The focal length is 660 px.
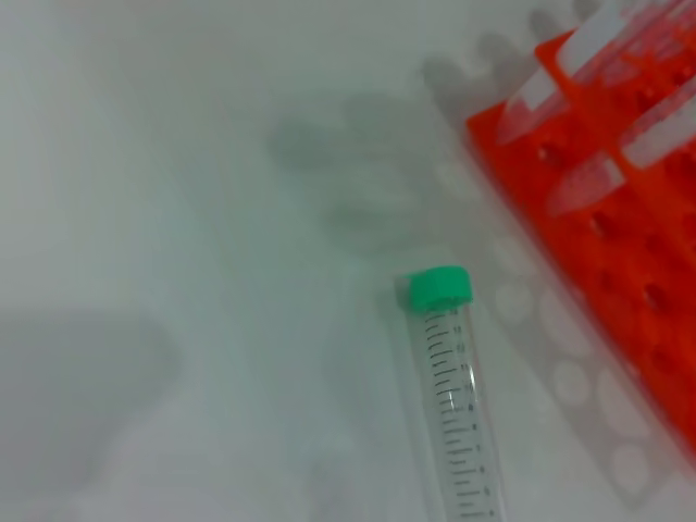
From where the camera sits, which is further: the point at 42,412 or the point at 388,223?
the point at 388,223

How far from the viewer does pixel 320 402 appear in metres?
0.207

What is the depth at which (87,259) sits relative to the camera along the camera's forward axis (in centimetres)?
19.7

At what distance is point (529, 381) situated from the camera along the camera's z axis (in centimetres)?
24.0

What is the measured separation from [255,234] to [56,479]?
9.3 cm

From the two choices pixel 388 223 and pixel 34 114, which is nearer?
pixel 34 114

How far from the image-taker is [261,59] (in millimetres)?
250

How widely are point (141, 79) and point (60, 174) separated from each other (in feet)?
0.151

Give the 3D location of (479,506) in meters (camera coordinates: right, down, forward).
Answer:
(0.044, 0.077, 0.211)

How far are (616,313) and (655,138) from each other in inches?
2.81

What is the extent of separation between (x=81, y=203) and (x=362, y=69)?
4.90 inches

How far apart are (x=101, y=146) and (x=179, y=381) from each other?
0.261ft

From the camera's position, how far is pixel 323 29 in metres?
0.267

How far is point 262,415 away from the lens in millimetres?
199

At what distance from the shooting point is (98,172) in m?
0.209

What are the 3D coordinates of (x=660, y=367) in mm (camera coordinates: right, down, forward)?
(121, 39, 254)

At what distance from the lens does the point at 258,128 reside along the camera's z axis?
23.8 cm

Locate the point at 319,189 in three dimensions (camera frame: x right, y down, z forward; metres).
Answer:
(-0.008, -0.027, 0.238)

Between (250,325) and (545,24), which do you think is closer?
(250,325)

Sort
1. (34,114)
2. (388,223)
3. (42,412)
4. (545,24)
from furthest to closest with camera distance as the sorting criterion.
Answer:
1. (545,24)
2. (388,223)
3. (34,114)
4. (42,412)

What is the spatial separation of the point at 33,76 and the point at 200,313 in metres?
0.093

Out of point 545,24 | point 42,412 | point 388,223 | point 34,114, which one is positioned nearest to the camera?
point 42,412

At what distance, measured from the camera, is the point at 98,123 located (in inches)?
8.46
